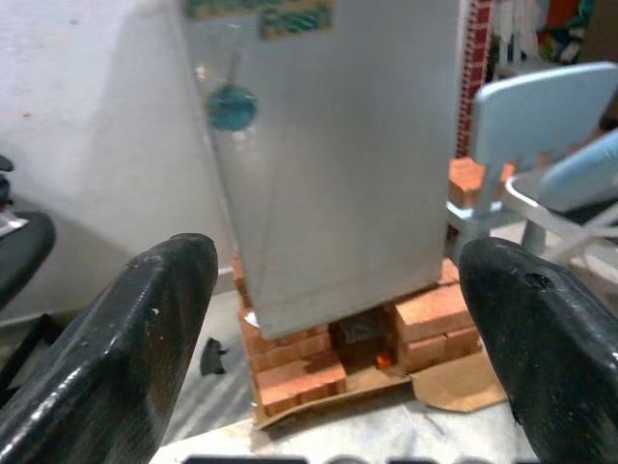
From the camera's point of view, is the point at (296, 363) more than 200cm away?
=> No
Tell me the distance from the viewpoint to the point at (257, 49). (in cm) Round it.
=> The point at (257, 49) sits about 54cm away.
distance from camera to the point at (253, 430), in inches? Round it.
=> About 34in from the camera.
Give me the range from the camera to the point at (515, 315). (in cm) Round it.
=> It's 8cm away.
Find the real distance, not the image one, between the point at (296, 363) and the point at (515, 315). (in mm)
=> 892mm
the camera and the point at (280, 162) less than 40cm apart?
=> No
